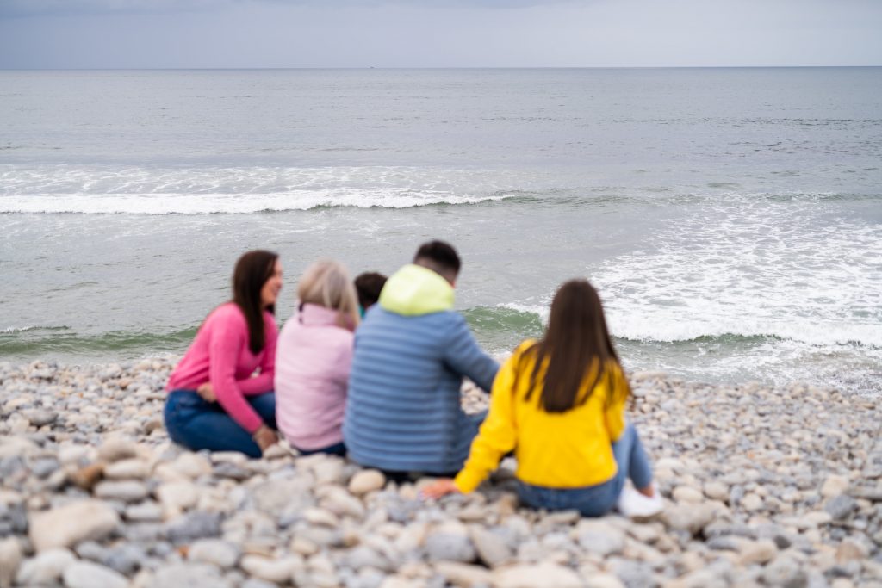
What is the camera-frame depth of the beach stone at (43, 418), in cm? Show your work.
Edge pixels: (27, 418), (58, 415)
Actual size across the line of sight ≈ 27.7 cm
Size in the image = √((58 - 27)² + (418 - 415)²) = 31 px
Focal length ≈ 780 px
Distance from the camera = focal length × actual size / size in the image = 780 × 27.7 / 31 = 697.0 cm
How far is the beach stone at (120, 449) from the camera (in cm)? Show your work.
Edge pixels: (97, 454), (136, 446)
Actual size across the line of sight ≈ 22.4 cm
Size in the image = √((136 - 97)² + (454 - 446)²) = 40 px
Distance from the camera = focal length × actual size / size in the image = 780 × 22.4 / 40 = 436.8 cm
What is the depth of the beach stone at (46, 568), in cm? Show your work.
Edge pixels: (19, 566), (73, 562)
Actual size across the line of sight ≈ 21.6 cm
Size in the image = √((73 - 19)² + (566 - 562)²) = 54 px
Distance from the camera = focal length × actual size / size in the image = 780 × 21.6 / 54 = 312.0 cm
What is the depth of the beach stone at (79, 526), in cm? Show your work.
Edge pixels: (28, 537), (116, 511)
Actual size across the line of sight ≈ 39.9 cm
Size in the image = √((116 - 28)² + (537 - 511)²) = 92 px
Distance from the camera = focal length × actual size / size in the image = 780 × 39.9 / 92 = 338.3 cm
